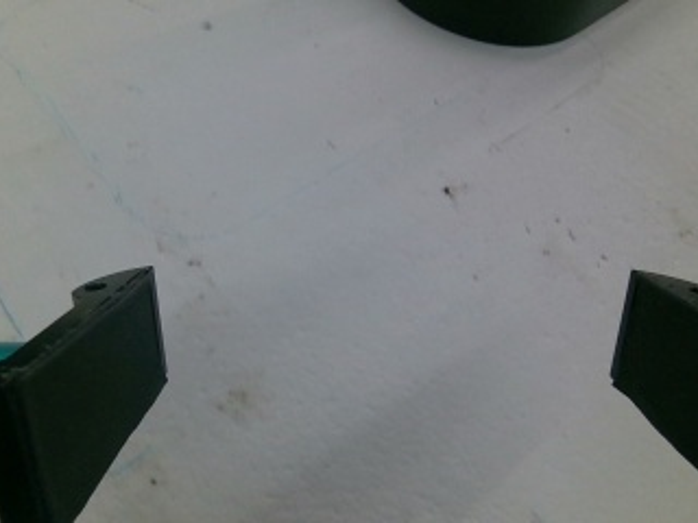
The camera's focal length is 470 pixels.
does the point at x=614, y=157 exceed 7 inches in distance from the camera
Yes
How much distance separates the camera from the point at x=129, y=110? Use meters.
0.209 meters
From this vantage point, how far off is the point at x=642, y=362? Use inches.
3.6 inches
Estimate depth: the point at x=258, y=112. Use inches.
8.7 inches
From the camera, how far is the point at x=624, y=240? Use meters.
0.216 meters
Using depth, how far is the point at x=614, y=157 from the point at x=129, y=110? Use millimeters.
238 millimeters
